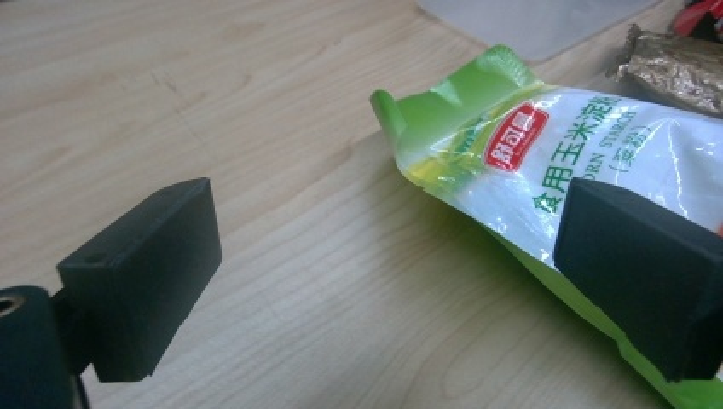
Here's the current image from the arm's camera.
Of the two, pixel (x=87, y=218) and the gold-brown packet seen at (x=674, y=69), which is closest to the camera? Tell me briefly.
Looks like pixel (x=87, y=218).
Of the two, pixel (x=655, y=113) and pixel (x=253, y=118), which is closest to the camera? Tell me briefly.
Looks like pixel (x=655, y=113).
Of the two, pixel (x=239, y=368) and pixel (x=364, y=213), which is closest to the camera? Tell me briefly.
Looks like pixel (x=239, y=368).
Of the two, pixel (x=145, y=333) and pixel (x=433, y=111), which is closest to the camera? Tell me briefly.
Looks like pixel (x=145, y=333).
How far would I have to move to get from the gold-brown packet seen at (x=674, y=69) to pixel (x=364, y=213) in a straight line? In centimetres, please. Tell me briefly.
Straight line: 20.3 centimetres.
